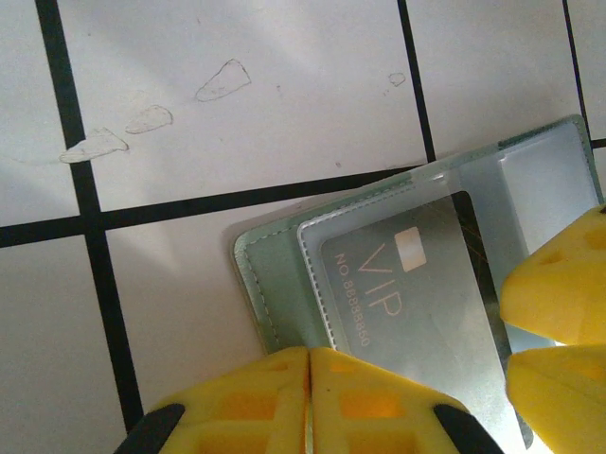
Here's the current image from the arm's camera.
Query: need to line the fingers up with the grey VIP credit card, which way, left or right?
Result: Right
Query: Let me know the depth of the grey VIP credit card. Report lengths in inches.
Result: 4 inches
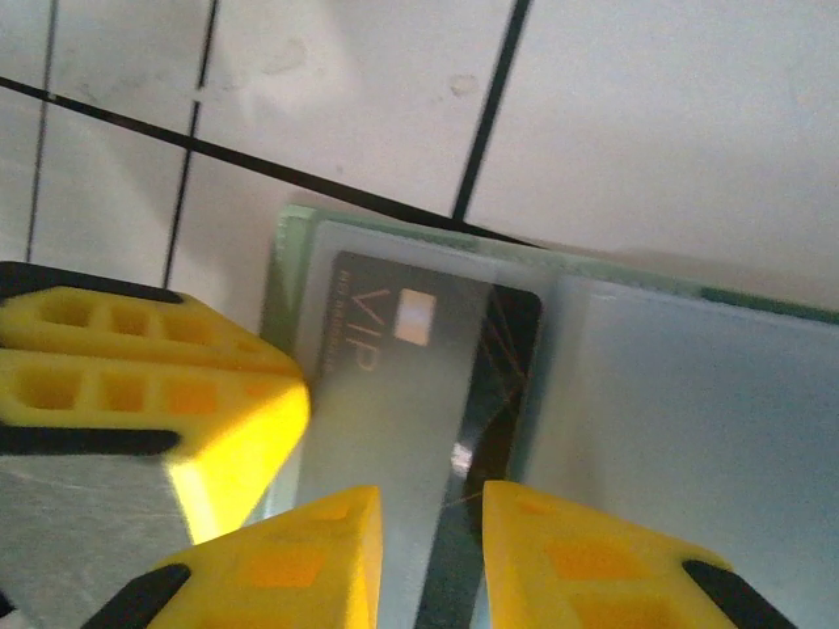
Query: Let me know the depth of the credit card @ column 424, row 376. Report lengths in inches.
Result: 4 inches
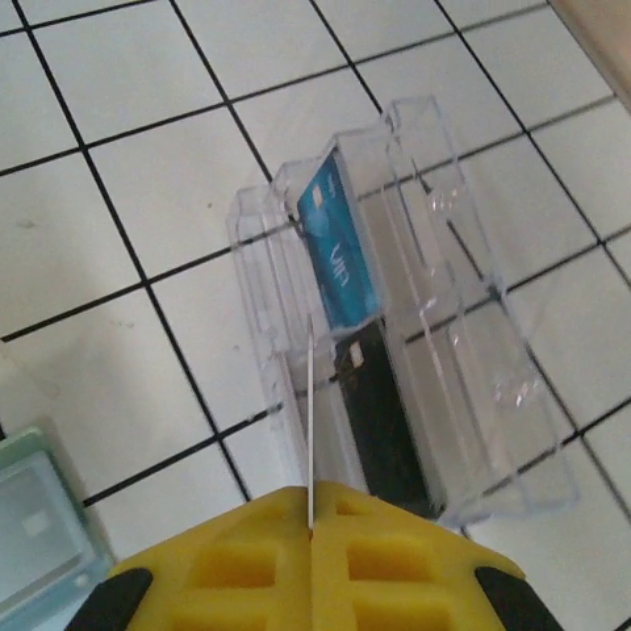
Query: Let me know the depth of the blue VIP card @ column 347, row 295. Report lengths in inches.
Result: 11 inches
